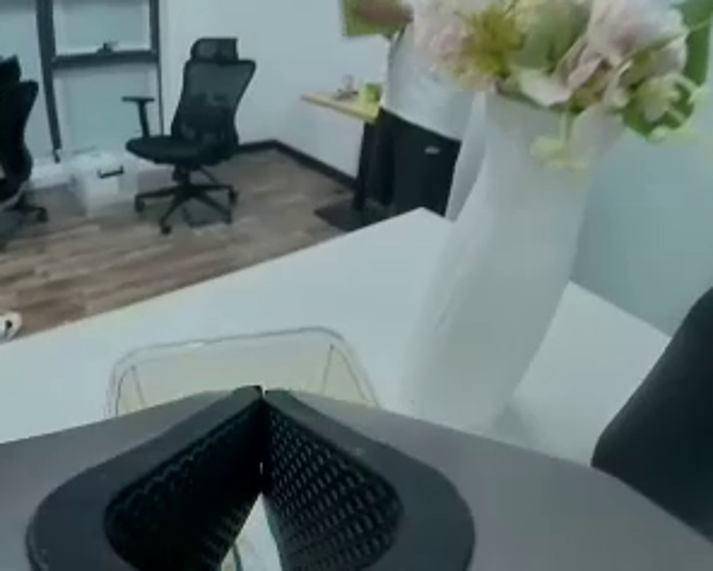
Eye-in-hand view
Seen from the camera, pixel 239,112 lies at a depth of 3.0 m.
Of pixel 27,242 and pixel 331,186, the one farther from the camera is pixel 331,186.
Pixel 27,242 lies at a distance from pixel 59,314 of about 0.7 m.
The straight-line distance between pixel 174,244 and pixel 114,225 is 0.5 m.
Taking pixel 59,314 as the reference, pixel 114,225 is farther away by 0.6 m.
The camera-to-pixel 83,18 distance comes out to 1.7 m.
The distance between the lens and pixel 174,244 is 1.8 m.
